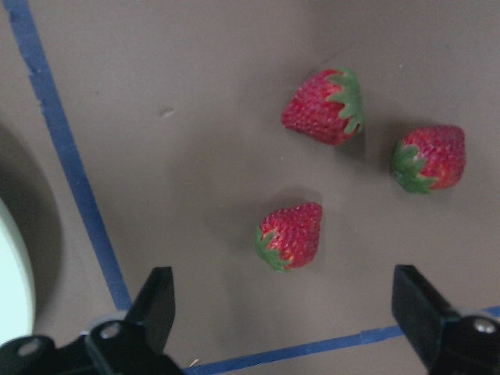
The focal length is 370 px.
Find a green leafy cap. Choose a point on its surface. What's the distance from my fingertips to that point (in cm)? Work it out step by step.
Where the fingertips would meet: at (282, 275), depth ≈ 15.9 cm
Green leafy cap: at (349, 97), depth ≈ 14.6 cm
Ahead = object depth - fingertip depth = 14.6 - 15.9 = -1.3 cm
Right of the fingertips ≈ 2.6 cm
Down from the fingertips ≈ -7.4 cm
Straight-line distance = sqrt(ahead^2 + right^2 + down^2) = sqrt((-1.3)^2 + 2.6^2 + (-7.4)^2) = 8.0 cm
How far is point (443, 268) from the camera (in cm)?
22.1
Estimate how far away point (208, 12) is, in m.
0.15
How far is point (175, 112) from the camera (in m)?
0.17
